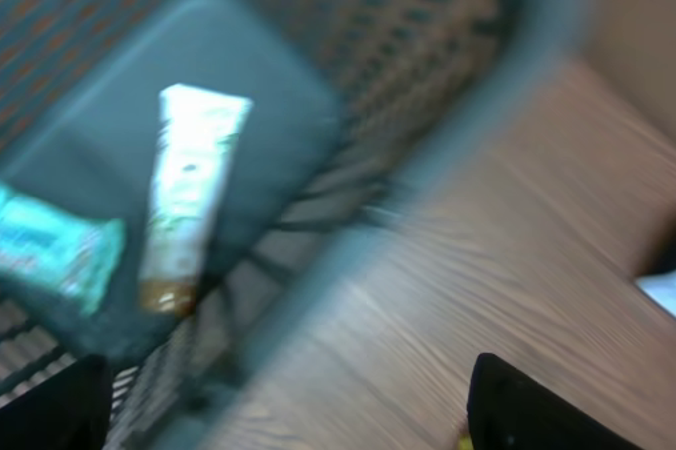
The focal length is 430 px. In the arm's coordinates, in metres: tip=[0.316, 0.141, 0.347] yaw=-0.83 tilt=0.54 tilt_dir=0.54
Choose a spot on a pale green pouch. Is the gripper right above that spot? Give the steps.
Pale green pouch: pixel (51, 249)
Going straight down, the gripper lands at: (253, 317)
Gap right in the picture ≈ -0.167 m
Gap up in the picture ≈ 0.029 m
Picture right, in the arm's axes = (cos(yaw), sin(yaw)) = (cos(-0.83), sin(-0.83)) = (0.675, -0.738)
Picture up, in the arm's axes = (-sin(yaw), cos(yaw)) = (0.738, 0.675)
Move = gap right × picture right + gap up × picture up = -0.167 × (0.675, -0.738) + 0.029 × (0.738, 0.675) = (-0.091, 0.143) m
Goal = tip + move = (0.316, 0.141) + (-0.091, 0.143) = (0.225, 0.284) m
Length of the move = √((-0.091)² + 0.143²) = 0.169 m
Lined up (within 0.02 m)? 0.169 ≥ 0.02, so no
